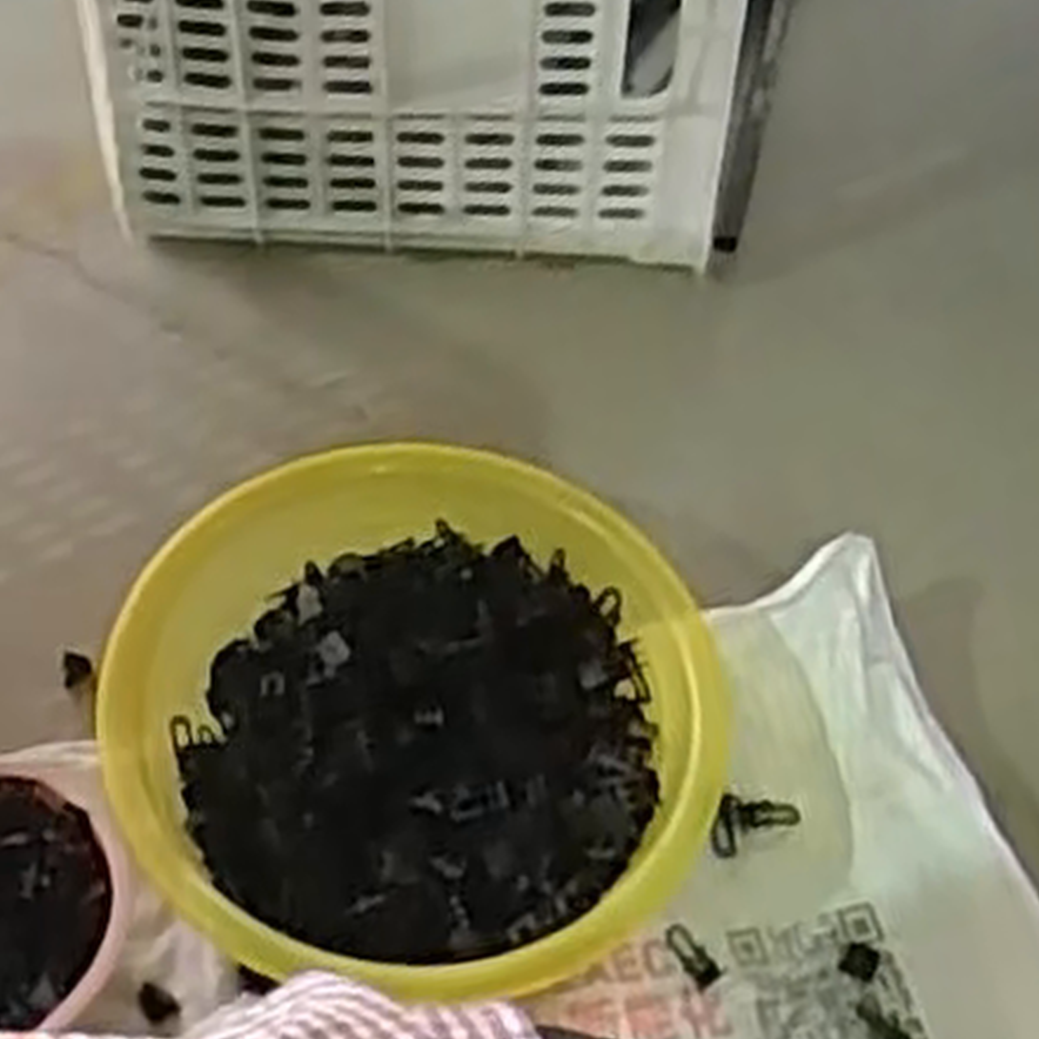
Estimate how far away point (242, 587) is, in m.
0.857
